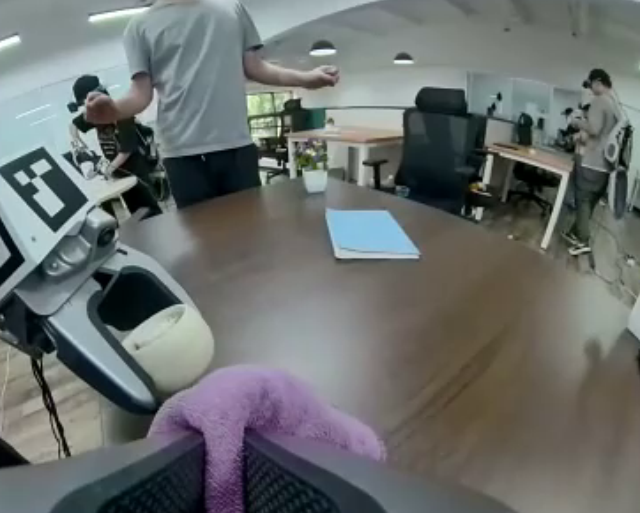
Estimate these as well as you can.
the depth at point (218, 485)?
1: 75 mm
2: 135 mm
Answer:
1
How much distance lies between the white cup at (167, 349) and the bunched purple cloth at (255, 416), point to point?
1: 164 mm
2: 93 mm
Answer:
2
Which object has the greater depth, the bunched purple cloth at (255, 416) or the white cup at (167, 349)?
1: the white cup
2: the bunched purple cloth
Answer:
1
